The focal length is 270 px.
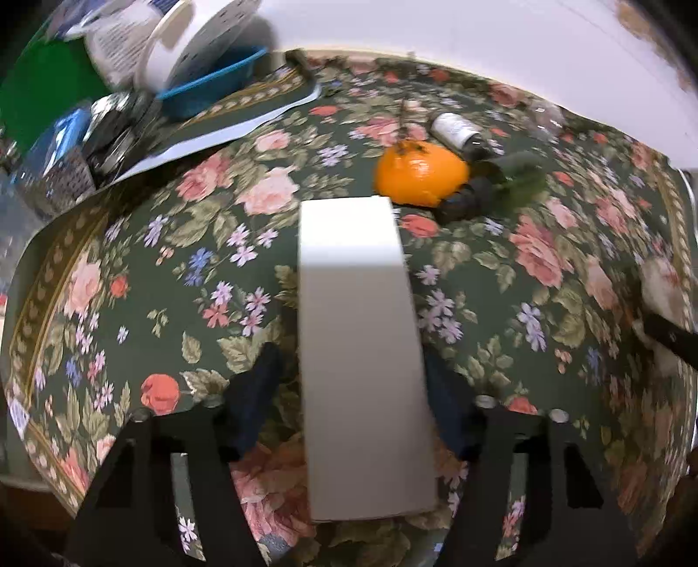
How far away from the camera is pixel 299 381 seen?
11.4 centimetres

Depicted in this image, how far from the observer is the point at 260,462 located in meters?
0.10

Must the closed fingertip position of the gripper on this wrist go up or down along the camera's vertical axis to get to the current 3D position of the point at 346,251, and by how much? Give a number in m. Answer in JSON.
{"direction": "up", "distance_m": 0.048}

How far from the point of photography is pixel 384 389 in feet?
0.31

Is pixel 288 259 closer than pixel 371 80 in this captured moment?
Yes

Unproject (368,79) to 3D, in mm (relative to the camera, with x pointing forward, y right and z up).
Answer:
(275, 25, 264)

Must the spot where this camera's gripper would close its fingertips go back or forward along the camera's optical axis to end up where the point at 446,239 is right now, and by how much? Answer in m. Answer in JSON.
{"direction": "forward", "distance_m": 0.022}

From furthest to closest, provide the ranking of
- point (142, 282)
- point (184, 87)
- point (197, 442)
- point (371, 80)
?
1. point (371, 80)
2. point (184, 87)
3. point (142, 282)
4. point (197, 442)

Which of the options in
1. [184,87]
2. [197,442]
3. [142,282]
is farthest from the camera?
[184,87]

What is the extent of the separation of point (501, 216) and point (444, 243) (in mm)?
57

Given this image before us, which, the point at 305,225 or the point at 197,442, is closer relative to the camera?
the point at 197,442

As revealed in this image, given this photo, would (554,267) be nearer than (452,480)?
No

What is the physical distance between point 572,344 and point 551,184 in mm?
157

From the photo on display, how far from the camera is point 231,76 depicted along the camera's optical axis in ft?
0.66

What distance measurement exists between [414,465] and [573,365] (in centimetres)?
11.6

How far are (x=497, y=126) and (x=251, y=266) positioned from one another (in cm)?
29.3

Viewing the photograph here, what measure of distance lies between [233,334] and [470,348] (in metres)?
0.12

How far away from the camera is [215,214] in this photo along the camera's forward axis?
162 millimetres

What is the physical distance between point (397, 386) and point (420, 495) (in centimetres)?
4.7

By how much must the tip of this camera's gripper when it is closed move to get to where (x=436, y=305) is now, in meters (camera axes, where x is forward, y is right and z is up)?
(0.002, 0.045, 0.022)

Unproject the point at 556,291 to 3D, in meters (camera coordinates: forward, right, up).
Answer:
(0.136, 0.135, -0.006)

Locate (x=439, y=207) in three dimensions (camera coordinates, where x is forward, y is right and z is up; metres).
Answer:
(0.146, 0.053, 0.043)

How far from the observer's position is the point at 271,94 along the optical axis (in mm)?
238

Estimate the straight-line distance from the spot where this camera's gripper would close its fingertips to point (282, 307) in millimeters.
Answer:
40

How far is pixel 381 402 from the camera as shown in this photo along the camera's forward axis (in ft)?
0.30

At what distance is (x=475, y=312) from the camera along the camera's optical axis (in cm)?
13.1

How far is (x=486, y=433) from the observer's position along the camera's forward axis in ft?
0.19
